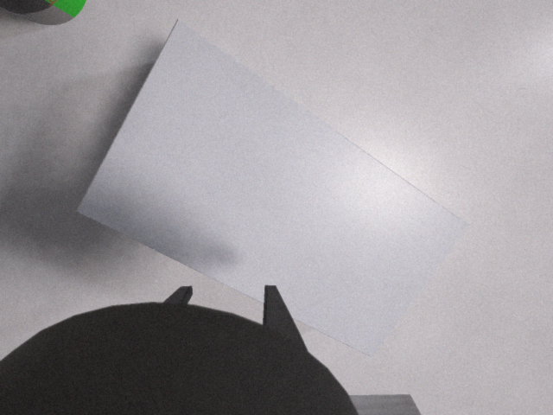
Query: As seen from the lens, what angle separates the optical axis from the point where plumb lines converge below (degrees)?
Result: 14
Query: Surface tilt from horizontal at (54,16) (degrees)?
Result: 83
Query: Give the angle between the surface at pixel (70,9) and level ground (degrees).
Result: 83
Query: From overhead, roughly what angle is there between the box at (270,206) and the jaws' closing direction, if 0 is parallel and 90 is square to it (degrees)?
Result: 33
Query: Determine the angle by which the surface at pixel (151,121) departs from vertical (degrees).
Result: 90
